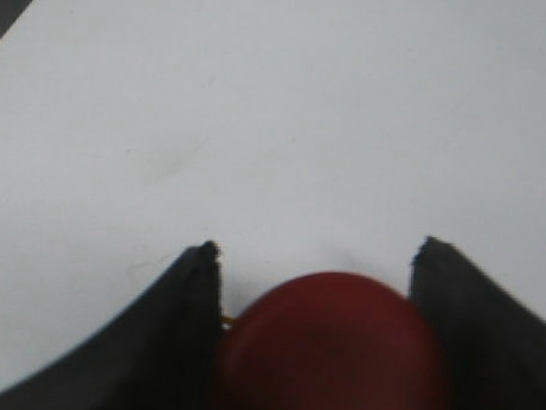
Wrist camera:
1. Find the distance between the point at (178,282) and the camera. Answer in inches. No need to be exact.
About 4 inches from the camera.
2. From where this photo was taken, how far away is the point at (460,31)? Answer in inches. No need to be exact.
The point at (460,31) sits about 8 inches away.
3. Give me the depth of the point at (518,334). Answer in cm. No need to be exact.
It's 8 centimeters away.
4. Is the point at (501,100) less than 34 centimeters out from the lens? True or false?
True
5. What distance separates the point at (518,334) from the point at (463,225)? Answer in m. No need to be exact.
Roughly 0.10 meters.
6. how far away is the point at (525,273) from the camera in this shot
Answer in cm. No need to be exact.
17 centimeters.
